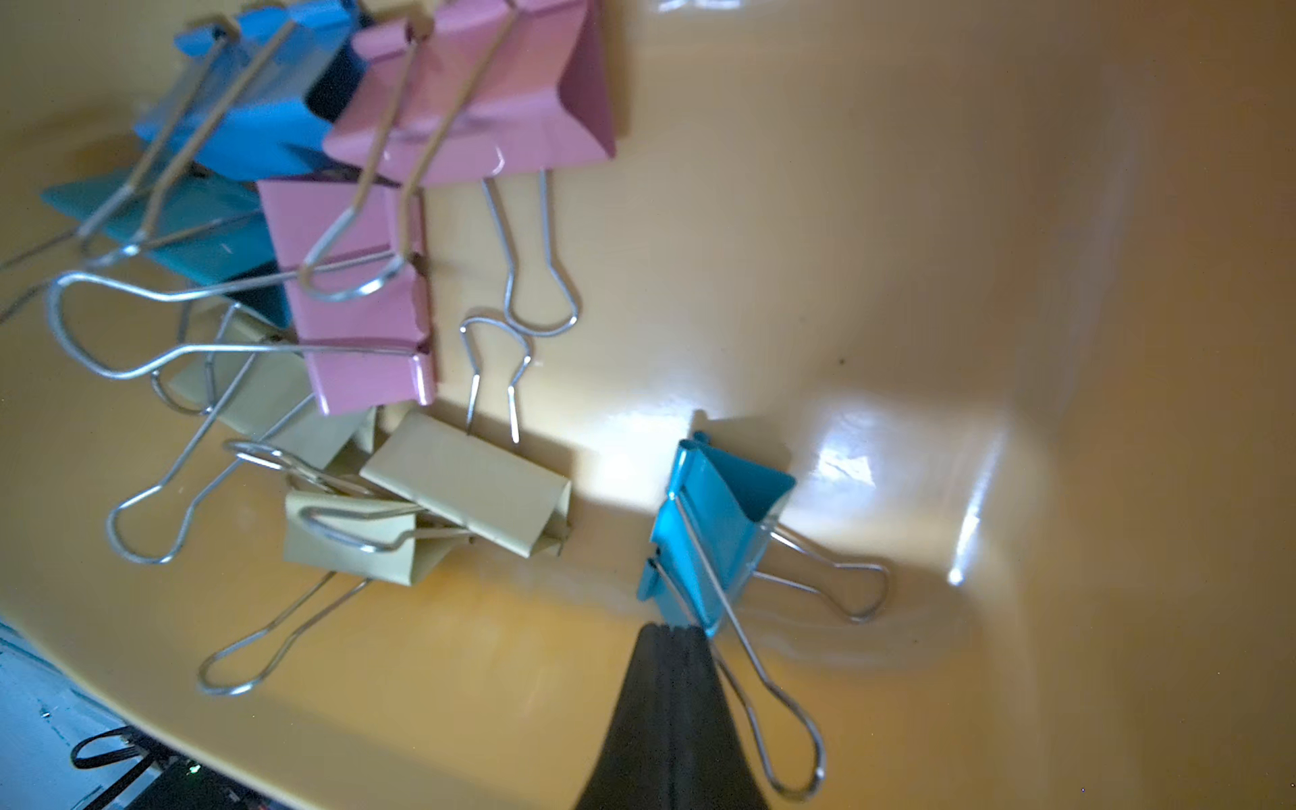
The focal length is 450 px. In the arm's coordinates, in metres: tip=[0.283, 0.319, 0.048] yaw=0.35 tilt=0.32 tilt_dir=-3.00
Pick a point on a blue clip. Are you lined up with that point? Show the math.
Blue clip: pixel (731, 493)
Going straight down, the gripper lands at: (681, 590)
Gap right in the image ≈ 0.010 m
Gap up in the image ≈ 0.027 m
Image right, in the arm's axes = (cos(yaw), sin(yaw)) = (cos(0.35), sin(0.35)) = (0.939, 0.343)
Image up, in the arm's axes = (-sin(yaw), cos(yaw)) = (-0.343, 0.939)
Move = gap right · image right + gap up · image up = 0.010 · (0.939, 0.343) + 0.027 · (-0.343, 0.939) = (0.000, 0.029) m
Goal = tip + move = (0.283, 0.319) + (0.000, 0.029) = (0.283, 0.348) m
Distance to move = √(0.000² + 0.029²) = 0.029 m
Lined up (within 0.02 m)? 0.029 ≥ 0.02, so no
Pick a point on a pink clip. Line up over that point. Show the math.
Pink clip: pixel (358, 381)
Going straight down, the gripper lands at: (681, 590)
Gap right in the image ≈ -0.086 m
Gap up in the image ≈ 0.041 m
Image right, in the arm's axes = (cos(yaw), sin(yaw)) = (cos(0.35), sin(0.35)) = (0.939, 0.343)
Image up, in the arm's axes = (-sin(yaw), cos(yaw)) = (-0.343, 0.939)
Move = gap right · image right + gap up · image up = -0.086 · (0.939, 0.343) + 0.041 · (-0.343, 0.939) = (-0.095, 0.009) m
Goal = tip + move = (0.283, 0.319) + (-0.095, 0.009) = (0.188, 0.328) m
Distance to move = √((-0.095)² + 0.009²) = 0.095 m
Lined up already (within 0.02 m)? 0.095 ≥ 0.02, so no
